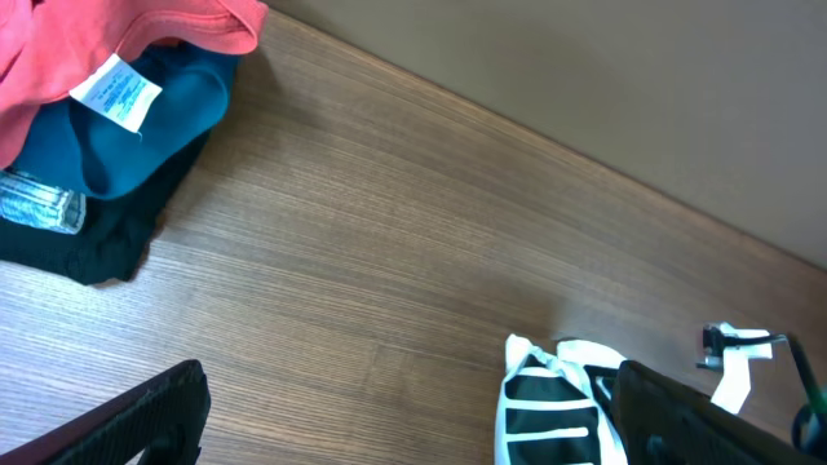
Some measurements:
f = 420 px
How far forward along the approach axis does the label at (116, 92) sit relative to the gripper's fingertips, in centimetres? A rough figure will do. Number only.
19
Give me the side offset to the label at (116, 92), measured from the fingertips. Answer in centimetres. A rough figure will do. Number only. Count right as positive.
-18
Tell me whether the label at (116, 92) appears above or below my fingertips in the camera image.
above
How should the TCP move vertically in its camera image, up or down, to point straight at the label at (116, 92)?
up
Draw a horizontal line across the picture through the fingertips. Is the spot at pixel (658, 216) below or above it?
above
